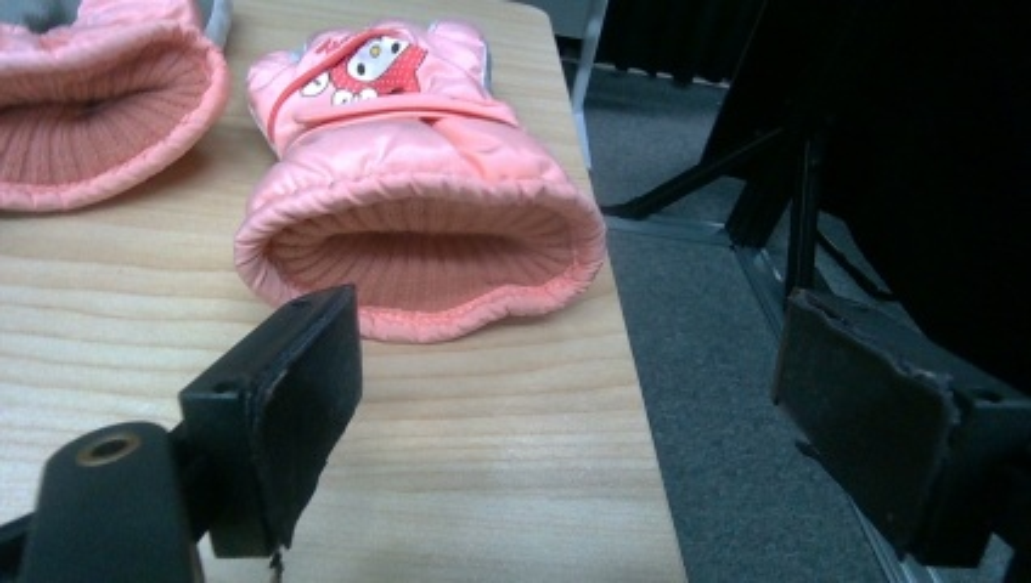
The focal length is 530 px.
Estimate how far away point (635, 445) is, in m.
0.144
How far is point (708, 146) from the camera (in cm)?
126.5
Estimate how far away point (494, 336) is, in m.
0.164
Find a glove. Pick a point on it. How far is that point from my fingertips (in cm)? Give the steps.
Where the fingertips would meet: at (556, 321), depth ≈ 11.2 cm
Glove: at (417, 202), depth ≈ 12.6 cm
Ahead = object depth − fingertip depth = 12.6 − 11.2 = 1.4 cm
Right of the fingertips ≈ -3.2 cm
Down from the fingertips ≈ -2.8 cm
Straight-line distance = √(ahead² + right² + down²) = √(1.4² + (-3.2)² + (-2.8)²) = 4.5 cm
